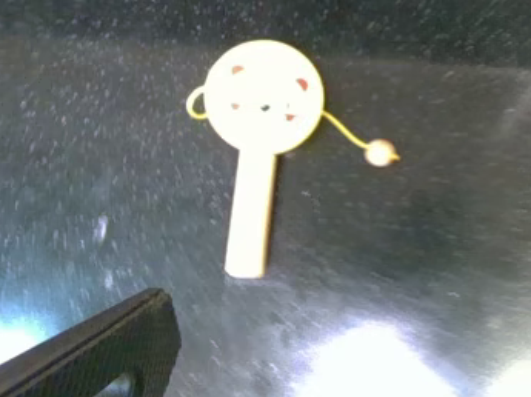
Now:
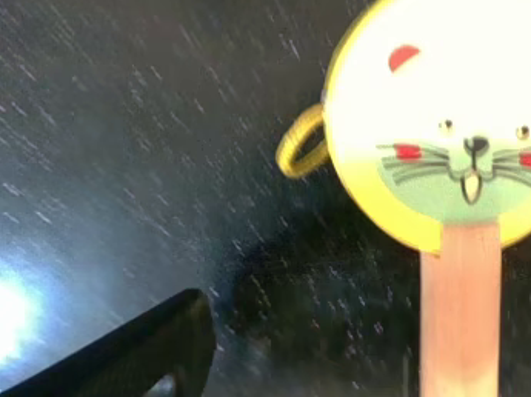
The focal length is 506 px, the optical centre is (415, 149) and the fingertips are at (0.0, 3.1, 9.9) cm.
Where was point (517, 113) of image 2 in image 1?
[285, 97]
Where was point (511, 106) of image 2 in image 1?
[283, 94]
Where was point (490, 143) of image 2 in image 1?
[271, 108]
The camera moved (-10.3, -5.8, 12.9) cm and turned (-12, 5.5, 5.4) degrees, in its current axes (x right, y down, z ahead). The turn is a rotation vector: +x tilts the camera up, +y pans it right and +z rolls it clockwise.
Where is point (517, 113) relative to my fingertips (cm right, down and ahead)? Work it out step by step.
In image 1: (285, 97)
Lens distortion: small
With the camera's turn undone = (285, 97) rotated by (12, -5.5, -5.4) degrees = (215, -1)
Parallax in x = 215 - 517 = -302 px
Pixels from centre = 215 - 415 = -200 px
Depth = (focal length * move right - pixels from centre * move ahead) / parallax = (506 * (-10.3) - (-200) * 12.9) / (-302) = (-5211.8 - (-2580)) / (-302) = -2631.8 / (-302) = 8.7 cm
Right of the camera = (x - centre x) * depth / focal length = (517 - 415) * 8.7 / 506 = 1.8 cm
Down from the camera = (y - centre y) * depth / focal length = (113 - 149) * 8.7 / 506 = -0.6 cm
From the fingertips = (right, down, depth) - fingertips = (1.8, -0.6, 8.7) - (0.0, 3.1, 9.9) = (1.8, -3.7, -1.2) cm
Between the fingers? no
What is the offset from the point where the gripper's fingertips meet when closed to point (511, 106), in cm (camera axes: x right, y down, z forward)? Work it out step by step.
In image 1: (283, 94)
Lens distortion: small
With the camera's turn undone = (283, 94) rotated by (12, -5.5, -5.4) degrees = (212, -5)
Parallax in x = 212 - 511 = -299 px
Pixels from centre = 212 - 415 = -203 px
Depth = (focal length * move right - pixels from centre * move ahead) / parallax = (506 * (-10.3) - (-203) * 12.9) / (-299) = (-5211.8 - (-2618.7)) / (-299) = -2593.1 / (-299) = 8.7 cm
Right of the camera = (x - centre x) * depth / focal length = (511 - 415) * 8.7 / 506 = 1.7 cm
Down from the camera = (y - centre y) * depth / focal length = (106 - 149) * 8.7 / 506 = -0.7 cm
From the fingertips = (right, down, depth) - fingertips = (1.7, -0.7, 8.7) - (0.0, 3.1, 9.9) = (1.7, -3.8, -1.2) cm
Between the fingers? no
